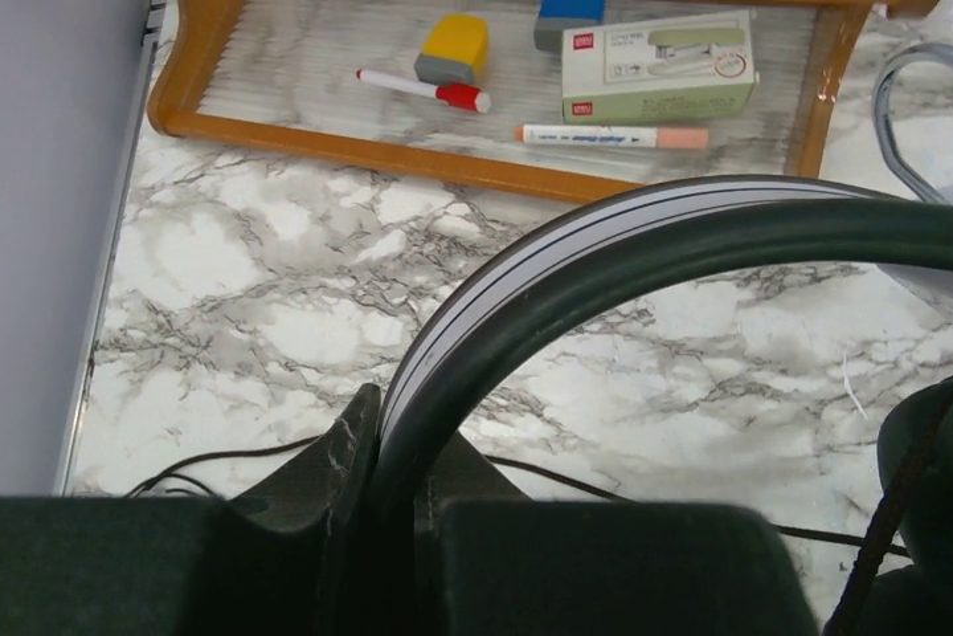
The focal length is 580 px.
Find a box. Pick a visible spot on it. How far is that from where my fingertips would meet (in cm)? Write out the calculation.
Where the fingertips would meet: at (400, 397), depth ~ 14.9 cm
Box: at (655, 69), depth ~ 34.9 cm
Forward = object depth - fingertip depth = 34.9 - 14.9 = 20.0 cm
Right of the fingertips ~ 14.6 cm
Down from the fingertips ~ -17.5 cm
Total distance = sqrt(forward**2 + right**2 + down**2) = sqrt(20.0**2 + 14.6**2 + (-17.5)**2) = 30.3 cm
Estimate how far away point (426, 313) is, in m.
0.402
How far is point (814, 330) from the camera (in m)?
0.337
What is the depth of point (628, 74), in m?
0.353
